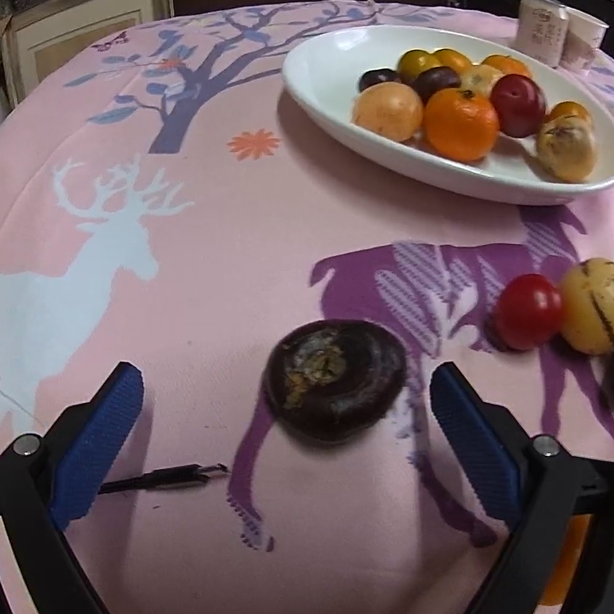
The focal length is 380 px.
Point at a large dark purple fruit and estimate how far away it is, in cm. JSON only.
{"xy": [332, 377], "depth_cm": 11.1}
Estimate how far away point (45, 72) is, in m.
0.953
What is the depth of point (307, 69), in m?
0.243
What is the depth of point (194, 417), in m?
0.126
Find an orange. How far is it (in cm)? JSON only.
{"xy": [459, 120], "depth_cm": 17.3}
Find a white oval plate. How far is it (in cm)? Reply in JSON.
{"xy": [322, 70], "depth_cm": 25.4}
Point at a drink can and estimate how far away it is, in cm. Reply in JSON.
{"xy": [543, 20], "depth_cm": 29.3}
